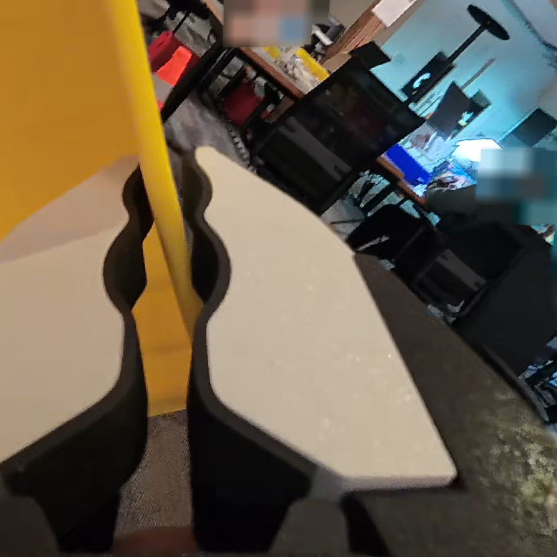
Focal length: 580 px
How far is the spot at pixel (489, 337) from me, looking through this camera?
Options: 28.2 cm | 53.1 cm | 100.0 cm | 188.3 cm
188.3 cm
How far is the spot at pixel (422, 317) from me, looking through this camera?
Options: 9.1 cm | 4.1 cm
9.1 cm
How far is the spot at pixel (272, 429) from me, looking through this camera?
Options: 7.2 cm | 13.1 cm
7.2 cm
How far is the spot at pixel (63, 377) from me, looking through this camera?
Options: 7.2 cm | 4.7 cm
7.2 cm
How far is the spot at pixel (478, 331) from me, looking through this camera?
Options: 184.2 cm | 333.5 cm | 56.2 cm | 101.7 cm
184.2 cm
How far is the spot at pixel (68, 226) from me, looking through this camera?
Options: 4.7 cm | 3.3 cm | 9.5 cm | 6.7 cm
9.5 cm
